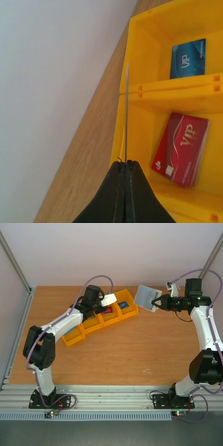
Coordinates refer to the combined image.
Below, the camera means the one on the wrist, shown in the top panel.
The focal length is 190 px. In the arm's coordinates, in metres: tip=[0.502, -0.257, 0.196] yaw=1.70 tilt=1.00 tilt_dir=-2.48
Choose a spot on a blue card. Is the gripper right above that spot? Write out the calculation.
Blue card: at (188, 59)
Going straight down, the gripper lands at: (221, 174)
Offset right in the image ≈ -0.020 m
Offset up in the image ≈ 0.162 m
Image right, in the arm's axes = (cos(yaw), sin(yaw)) = (cos(1.70), sin(1.70)) = (-0.129, 0.992)
Image up, in the arm's axes = (-sin(yaw), cos(yaw)) = (-0.992, -0.129)
Move = offset right × image right + offset up × image up = -0.020 × (-0.129, 0.992) + 0.162 × (-0.992, -0.129) = (-0.158, -0.041) m
Target = tip + move = (0.502, -0.257) + (-0.158, -0.041) = (0.344, -0.298) m
Length of the move = √((-0.158)² + (-0.041)²) = 0.163 m
Lined up (within 0.02 m)? 0.163 ≥ 0.02, so no
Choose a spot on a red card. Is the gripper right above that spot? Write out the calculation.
Red card: at (181, 148)
Going straight down, the gripper lands at: (221, 174)
Offset right in the image ≈ -0.040 m
Offset up in the image ≈ 0.031 m
Image right, in the arm's axes = (cos(yaw), sin(yaw)) = (cos(1.70), sin(1.70)) = (-0.129, 0.992)
Image up, in the arm's axes = (-sin(yaw), cos(yaw)) = (-0.992, -0.129)
Move = offset right × image right + offset up × image up = -0.040 × (-0.129, 0.992) + 0.031 × (-0.992, -0.129) = (-0.026, -0.044) m
Target = tip + move = (0.502, -0.257) + (-0.026, -0.044) = (0.476, -0.301) m
Length of the move = √((-0.026)² + (-0.044)²) = 0.051 m
Lined up (within 0.02 m)? 0.051 ≥ 0.02, so no
